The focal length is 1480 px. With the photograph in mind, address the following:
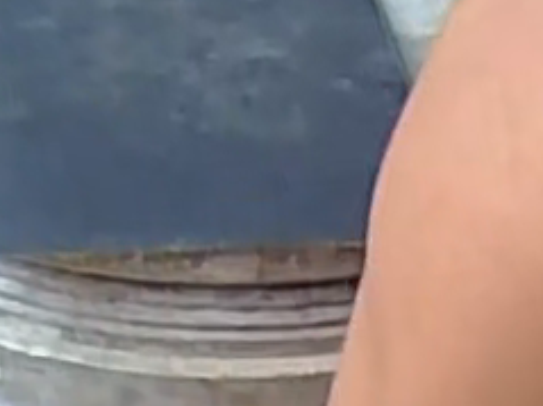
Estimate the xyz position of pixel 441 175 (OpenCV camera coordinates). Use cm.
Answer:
(2.6, -0.4, 22.6)

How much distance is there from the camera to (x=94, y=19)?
18.65 inches

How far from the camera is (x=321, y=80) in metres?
0.447

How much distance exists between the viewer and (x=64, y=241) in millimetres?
372

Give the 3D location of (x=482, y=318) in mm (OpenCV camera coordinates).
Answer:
(31, 17, 220)

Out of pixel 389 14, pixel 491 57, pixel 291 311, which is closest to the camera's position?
pixel 491 57

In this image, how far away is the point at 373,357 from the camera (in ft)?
0.815

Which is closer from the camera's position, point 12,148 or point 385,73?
point 12,148

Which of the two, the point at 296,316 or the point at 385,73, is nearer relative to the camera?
the point at 296,316

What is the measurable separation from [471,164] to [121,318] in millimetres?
193

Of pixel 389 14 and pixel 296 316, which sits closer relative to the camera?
pixel 296 316

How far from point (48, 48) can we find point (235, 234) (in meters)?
0.113

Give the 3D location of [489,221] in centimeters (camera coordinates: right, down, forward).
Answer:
(3.2, 0.3, 21.7)

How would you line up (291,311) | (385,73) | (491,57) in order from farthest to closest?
(385,73) > (291,311) > (491,57)

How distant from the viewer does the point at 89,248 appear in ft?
1.228

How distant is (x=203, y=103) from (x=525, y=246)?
0.229 m

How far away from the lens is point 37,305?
400 millimetres

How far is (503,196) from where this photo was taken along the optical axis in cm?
21.4

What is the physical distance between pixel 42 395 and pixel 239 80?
0.111 m

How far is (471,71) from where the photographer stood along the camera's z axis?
0.224m

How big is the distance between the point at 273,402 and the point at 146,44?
12.7 centimetres

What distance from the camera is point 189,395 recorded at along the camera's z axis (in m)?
0.401

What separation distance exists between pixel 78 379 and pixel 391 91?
12.6cm
